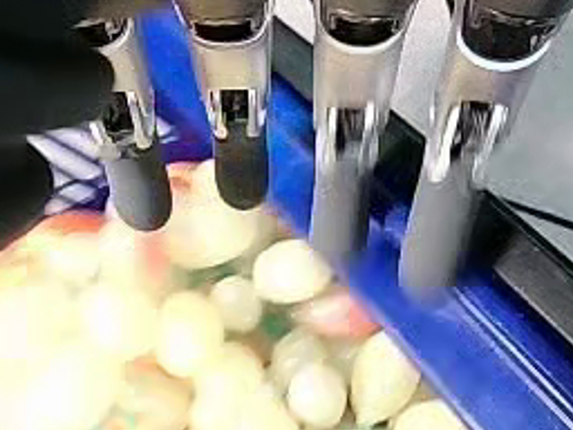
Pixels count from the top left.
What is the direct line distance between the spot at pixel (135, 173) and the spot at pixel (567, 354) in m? approx. 0.10m
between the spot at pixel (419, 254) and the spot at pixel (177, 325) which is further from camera the spot at pixel (177, 325)
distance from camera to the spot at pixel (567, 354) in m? approx. 0.14m
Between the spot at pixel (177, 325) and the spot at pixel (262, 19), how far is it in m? approx. 0.13m
